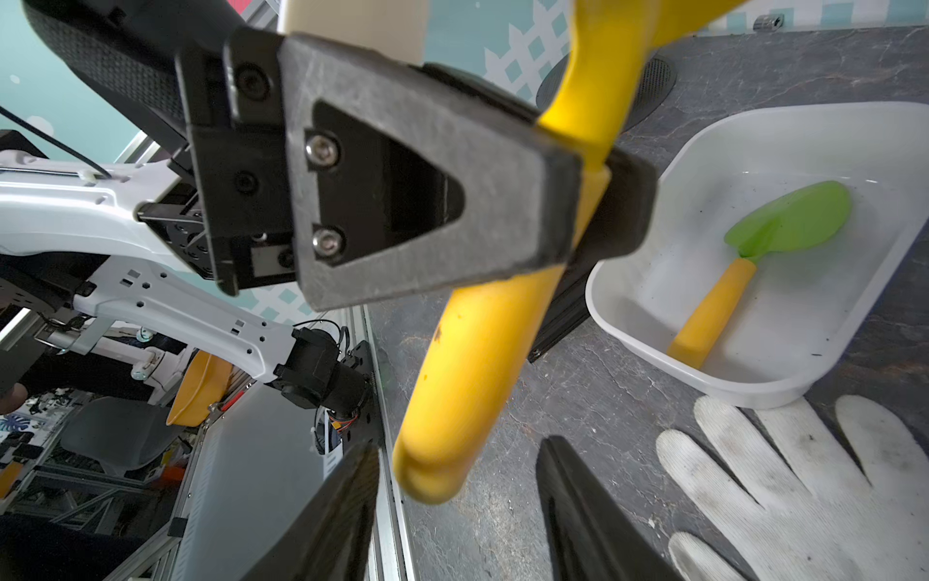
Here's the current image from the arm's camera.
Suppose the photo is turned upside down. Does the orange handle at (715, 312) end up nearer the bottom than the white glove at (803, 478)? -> Yes.
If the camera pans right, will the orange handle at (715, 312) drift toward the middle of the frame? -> Yes.
